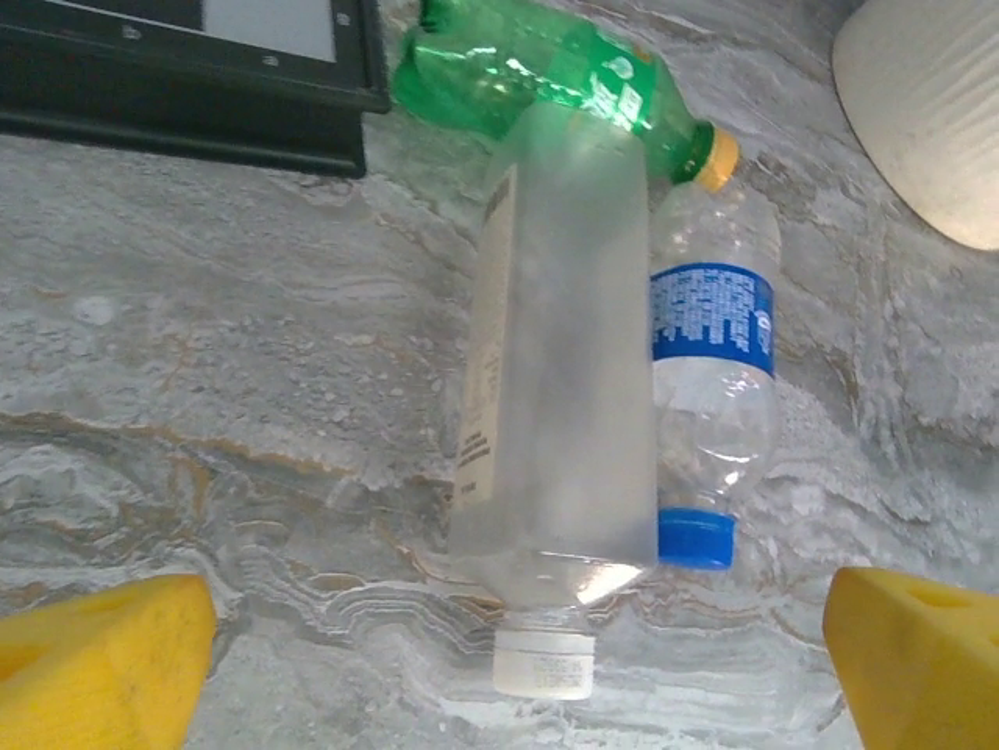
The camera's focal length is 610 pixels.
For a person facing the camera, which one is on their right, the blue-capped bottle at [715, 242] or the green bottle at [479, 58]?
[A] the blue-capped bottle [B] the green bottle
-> B
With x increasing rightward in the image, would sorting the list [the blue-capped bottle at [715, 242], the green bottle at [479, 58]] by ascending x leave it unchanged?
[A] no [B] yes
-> A
